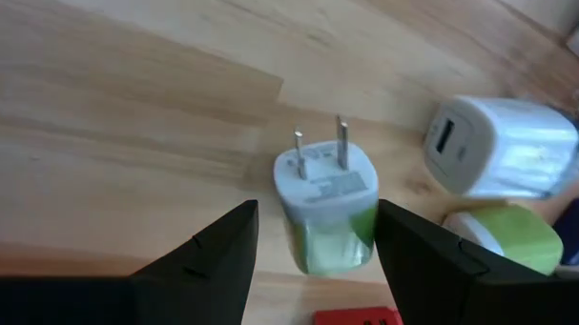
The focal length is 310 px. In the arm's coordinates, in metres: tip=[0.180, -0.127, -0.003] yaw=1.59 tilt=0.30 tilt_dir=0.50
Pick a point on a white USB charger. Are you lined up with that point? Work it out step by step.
White USB charger: pixel (502, 158)
Going straight down, the gripper lands at: (318, 210)
Offset right in the picture ≈ 0.048 m
Offset up in the picture ≈ 0.029 m
Picture right, in the arm's axes = (cos(yaw), sin(yaw)) = (cos(1.59), sin(1.59)) = (-0.019, 1.000)
Picture up, in the arm's axes = (-sin(yaw), cos(yaw)) = (-1.000, -0.019)
Move = offset right × picture right + offset up × picture up = 0.048 × (-0.019, 1.000) + 0.029 × (-1.000, -0.019) = (-0.030, 0.047) m
Target = tip + move = (0.180, -0.127) + (-0.030, 0.047) = (0.150, -0.080) m
Distance to move = √((-0.030)² + 0.047²) = 0.056 m
Lined up (within 0.02 m)? 0.056 ≥ 0.02, so no
